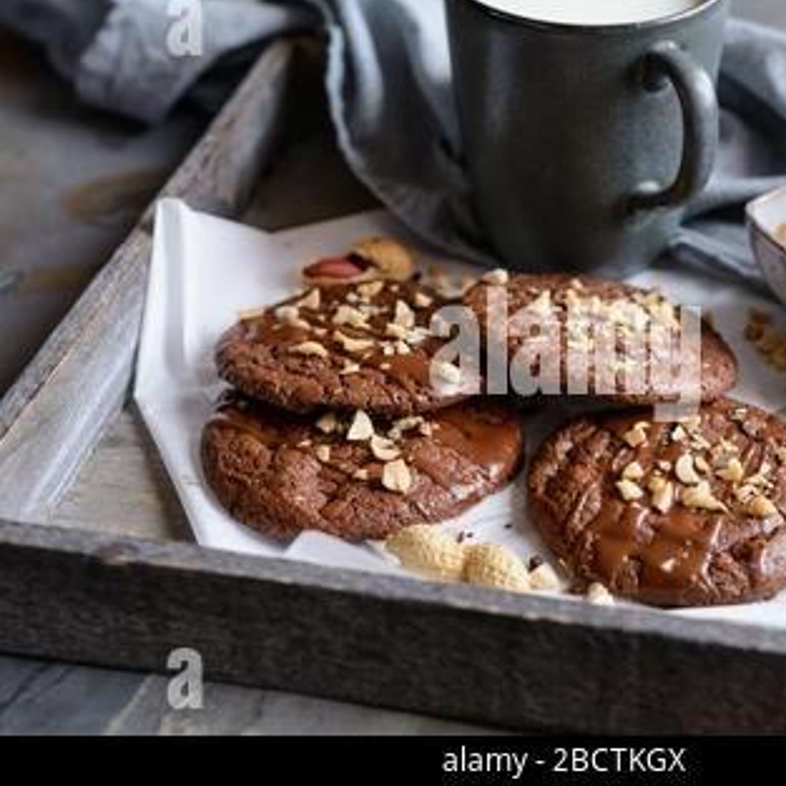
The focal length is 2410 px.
Question: Jaw opening for the mug handle?
Answer: Roughly 0.026 meters.

Question: So how far is the chocolate cookie @ (355, 465) from the white parchment paper @ (269, 269)?
Answer: I get 0.122 meters.

Question: Range to the white parchment paper?
Answer: 0.809 meters or so.

Question: From end to end, how long is the chocolate cookie @ (355, 465)?
Answer: 0.094 meters or so.

Question: In this picture, how far from the camera is the mug handle?
Answer: Estimated at 0.757 meters.

